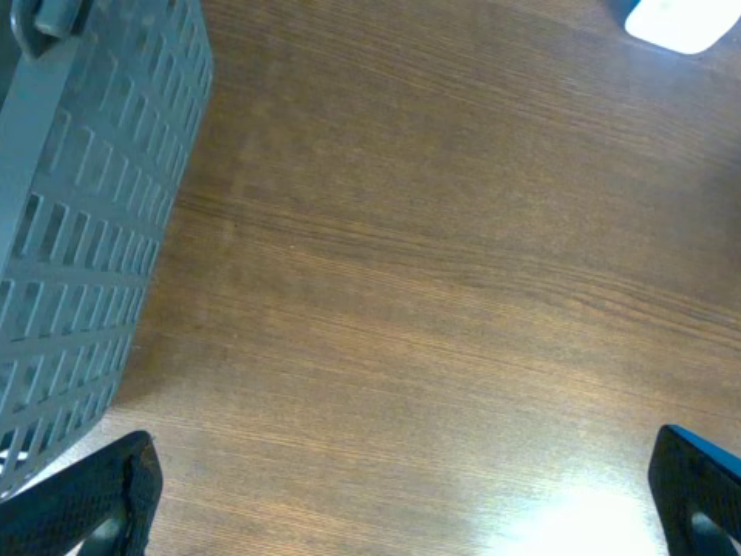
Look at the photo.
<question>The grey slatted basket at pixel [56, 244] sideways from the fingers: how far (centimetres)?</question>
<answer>Looks like 16.9 cm to the left.</answer>
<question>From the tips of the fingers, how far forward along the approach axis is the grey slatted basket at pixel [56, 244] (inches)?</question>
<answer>5.9 in more.</answer>
